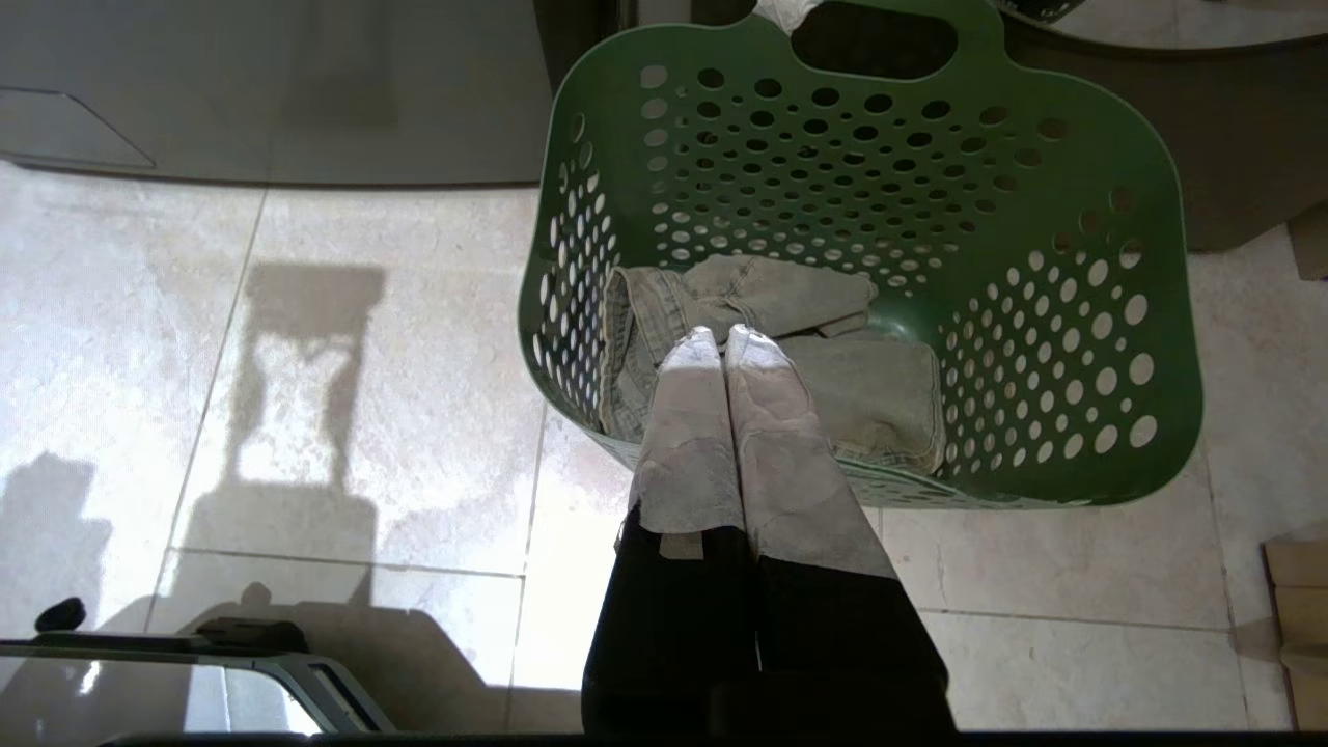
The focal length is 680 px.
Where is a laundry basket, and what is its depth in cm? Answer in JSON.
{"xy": [970, 185], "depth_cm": 53.1}
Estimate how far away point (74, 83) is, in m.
0.572
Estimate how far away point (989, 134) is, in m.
0.476
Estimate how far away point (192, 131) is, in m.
0.631
